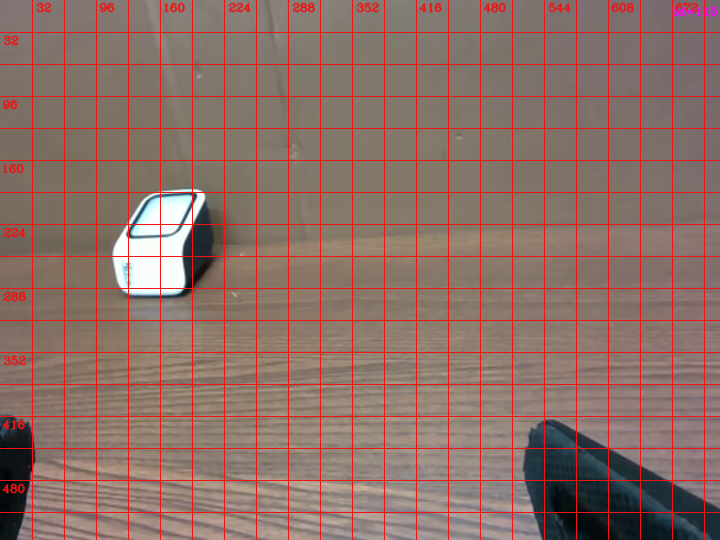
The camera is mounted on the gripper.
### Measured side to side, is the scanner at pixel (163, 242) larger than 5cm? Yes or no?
Yes.

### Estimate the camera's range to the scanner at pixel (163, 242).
55.7cm.

